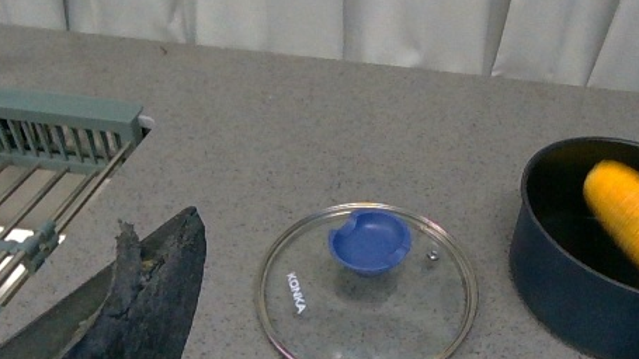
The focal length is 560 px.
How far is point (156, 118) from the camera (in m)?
0.62
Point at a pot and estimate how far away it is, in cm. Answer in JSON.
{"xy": [577, 282], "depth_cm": 36.9}
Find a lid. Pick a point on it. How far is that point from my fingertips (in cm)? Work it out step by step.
Where the fingertips would meet: pixel (439, 228), depth ≈ 10.2 cm
Lid: pixel (357, 324), depth ≈ 40.8 cm
Ahead = object depth - fingertip depth = 40.8 - 10.2 = 30.6 cm
Right of the fingertips ≈ -2.9 cm
Down from the fingertips ≈ 12.6 cm
Distance = √(ahead² + right² + down²) = √(30.6² + (-2.9)² + 12.6²) = 33.2 cm
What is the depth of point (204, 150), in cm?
57.4
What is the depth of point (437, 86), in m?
0.71
